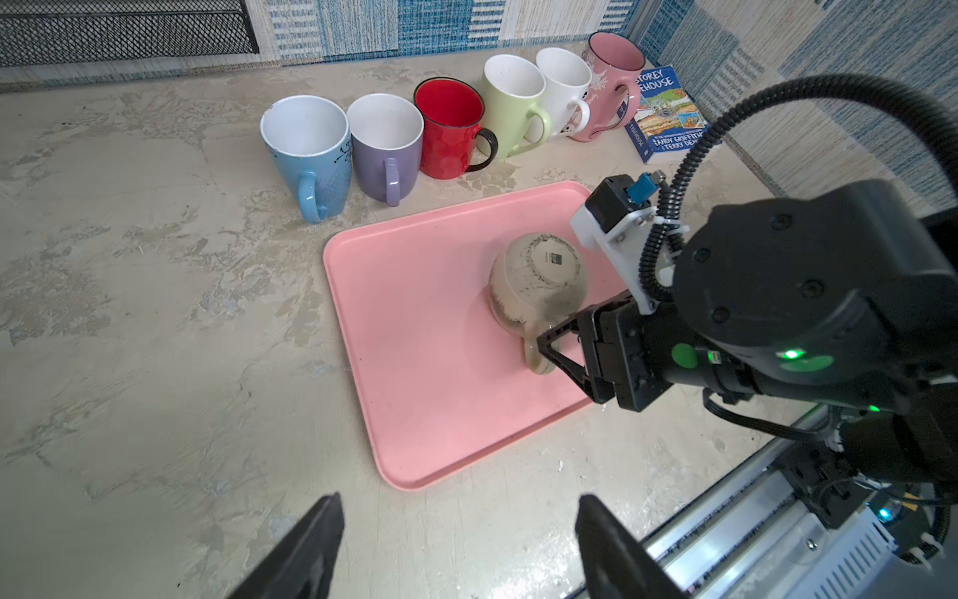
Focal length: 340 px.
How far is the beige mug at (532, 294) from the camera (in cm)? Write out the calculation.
Physical span: about 10.3 cm
Edge pixels: (515, 335), (558, 237)
Span in the image = sqrt((558 - 515)^2 + (335 - 237)^2) = 107 px
Depth = focal length * physical span / span in the image = 340 * 10.3 / 107 = 32.7 cm
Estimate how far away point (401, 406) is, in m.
0.328
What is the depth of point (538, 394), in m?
0.357
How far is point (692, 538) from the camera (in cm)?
33.2
